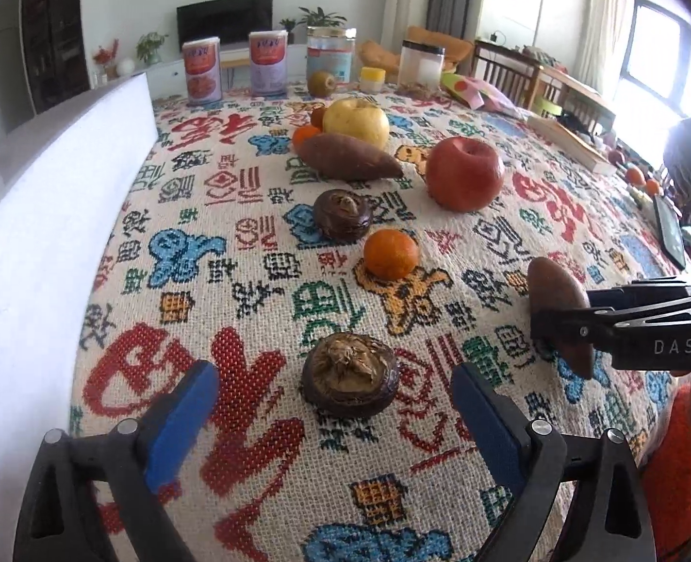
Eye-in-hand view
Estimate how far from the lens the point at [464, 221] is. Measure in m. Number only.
0.231
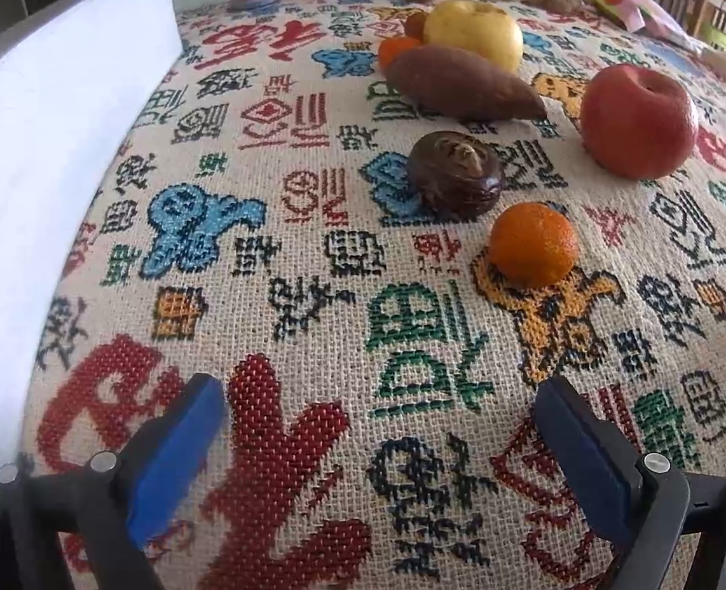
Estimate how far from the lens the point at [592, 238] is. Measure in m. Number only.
0.146
